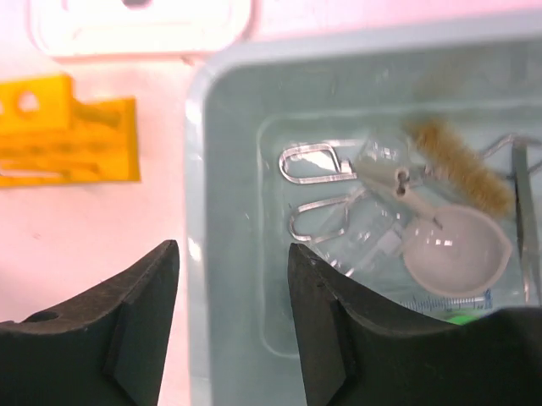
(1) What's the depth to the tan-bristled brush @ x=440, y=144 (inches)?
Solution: 11.0 in
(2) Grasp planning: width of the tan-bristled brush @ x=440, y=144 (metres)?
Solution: 0.026 m
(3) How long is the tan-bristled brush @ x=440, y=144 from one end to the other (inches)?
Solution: 3.8 in
